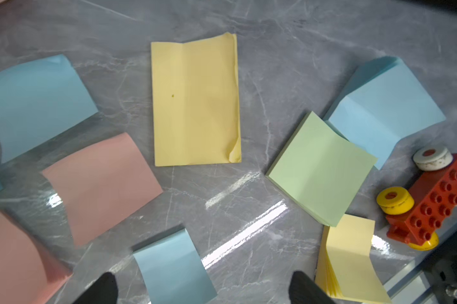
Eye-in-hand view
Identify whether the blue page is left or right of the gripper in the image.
Left.
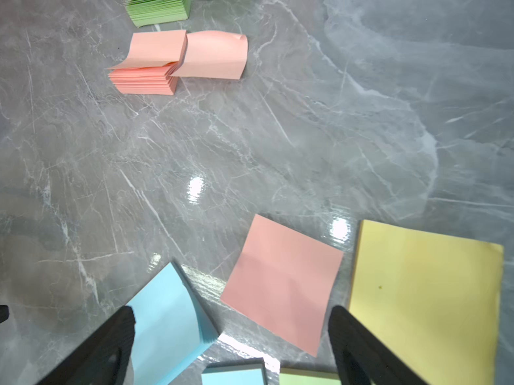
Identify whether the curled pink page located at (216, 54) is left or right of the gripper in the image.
Left.
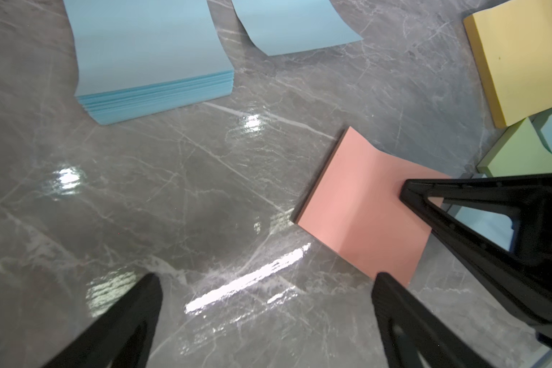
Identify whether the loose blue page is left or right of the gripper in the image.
Right.
